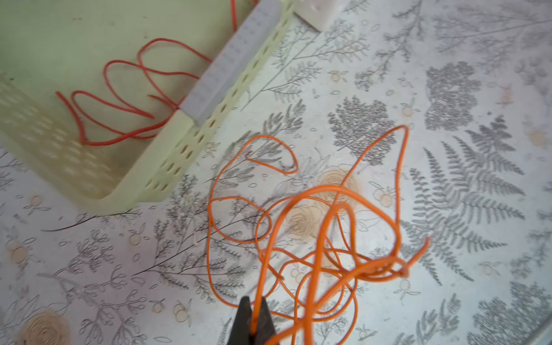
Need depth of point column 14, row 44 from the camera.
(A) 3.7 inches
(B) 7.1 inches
(B)
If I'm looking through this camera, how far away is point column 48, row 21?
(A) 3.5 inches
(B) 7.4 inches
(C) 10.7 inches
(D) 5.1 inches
(B)
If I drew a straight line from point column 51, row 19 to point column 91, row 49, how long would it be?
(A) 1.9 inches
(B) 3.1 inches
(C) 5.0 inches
(A)
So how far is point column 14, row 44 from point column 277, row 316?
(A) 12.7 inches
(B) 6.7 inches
(A)
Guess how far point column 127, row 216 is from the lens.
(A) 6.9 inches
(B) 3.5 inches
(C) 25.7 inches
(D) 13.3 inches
(A)
